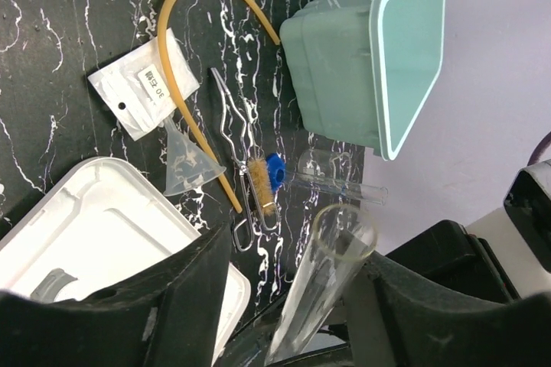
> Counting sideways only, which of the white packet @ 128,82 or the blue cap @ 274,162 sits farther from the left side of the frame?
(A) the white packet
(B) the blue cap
(B) the blue cap
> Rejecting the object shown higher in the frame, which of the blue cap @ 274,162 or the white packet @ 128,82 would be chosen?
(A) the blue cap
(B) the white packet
(A) the blue cap
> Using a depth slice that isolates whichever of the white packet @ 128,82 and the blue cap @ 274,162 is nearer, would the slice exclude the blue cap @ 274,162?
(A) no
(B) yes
(B) yes
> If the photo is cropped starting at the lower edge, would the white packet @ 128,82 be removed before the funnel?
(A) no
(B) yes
(A) no
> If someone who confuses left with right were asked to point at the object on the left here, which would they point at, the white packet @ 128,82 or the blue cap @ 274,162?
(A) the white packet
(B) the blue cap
(B) the blue cap
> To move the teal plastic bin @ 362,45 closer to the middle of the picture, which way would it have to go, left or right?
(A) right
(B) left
(B) left
